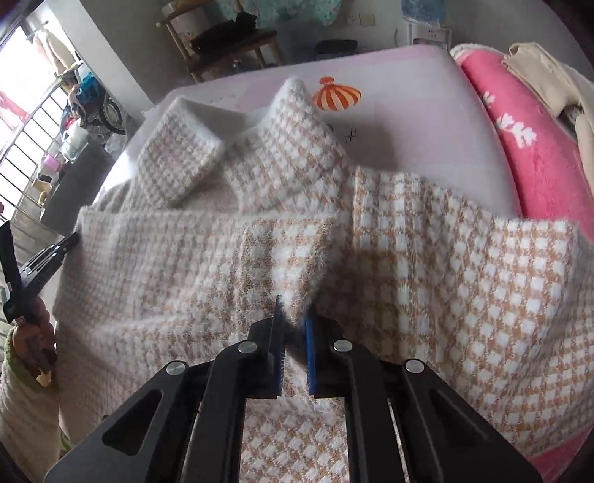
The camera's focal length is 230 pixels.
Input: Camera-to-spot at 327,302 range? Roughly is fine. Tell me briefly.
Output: Close to 0.13m.
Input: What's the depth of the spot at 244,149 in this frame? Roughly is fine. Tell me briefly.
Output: Roughly 0.20m.
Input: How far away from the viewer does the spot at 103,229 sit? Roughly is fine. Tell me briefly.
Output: That's 0.21m.
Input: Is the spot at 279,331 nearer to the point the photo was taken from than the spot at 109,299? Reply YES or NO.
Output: YES
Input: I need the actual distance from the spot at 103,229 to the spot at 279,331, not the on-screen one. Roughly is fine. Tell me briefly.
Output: Just about 0.26m.
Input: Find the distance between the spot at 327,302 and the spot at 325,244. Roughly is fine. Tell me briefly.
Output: Looks like 0.03m.
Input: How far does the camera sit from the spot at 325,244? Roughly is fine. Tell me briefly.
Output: About 0.12m from the camera.
